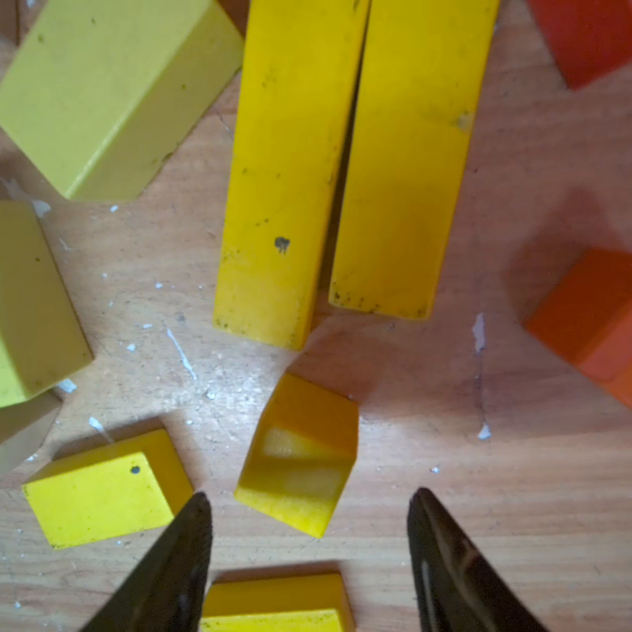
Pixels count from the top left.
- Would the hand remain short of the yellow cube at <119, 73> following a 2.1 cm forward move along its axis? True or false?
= True.
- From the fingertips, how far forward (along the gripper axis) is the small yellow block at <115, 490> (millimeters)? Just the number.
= 28
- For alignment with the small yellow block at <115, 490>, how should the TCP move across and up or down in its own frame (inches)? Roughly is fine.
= 3 left / 1 down
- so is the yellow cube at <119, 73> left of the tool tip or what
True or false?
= True.
